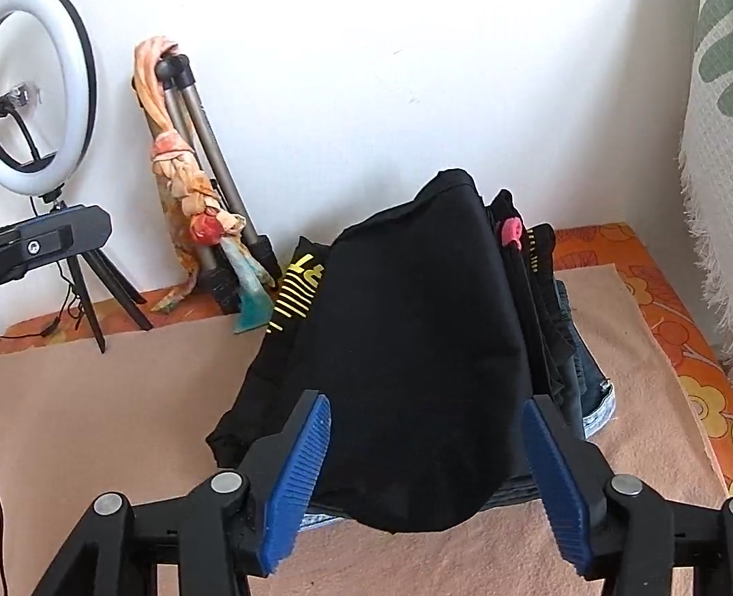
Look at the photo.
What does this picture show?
A gripper with blue pads reaches toward a pile of dark folded clothes on a pinkish-tan cloth, with a light on a small stand and a folded tripod tied with a colourful scarf against a white wall.
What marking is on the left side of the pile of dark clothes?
There is a row of yellow stripes with some yellow lettering above it.
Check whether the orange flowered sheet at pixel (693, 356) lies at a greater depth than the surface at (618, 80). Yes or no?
No.
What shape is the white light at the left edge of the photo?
It is shaped like a ring.
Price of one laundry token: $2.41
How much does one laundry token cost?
$2.41
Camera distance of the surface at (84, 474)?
0.322 metres.
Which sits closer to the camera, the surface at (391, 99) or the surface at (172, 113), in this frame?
The surface at (172, 113).
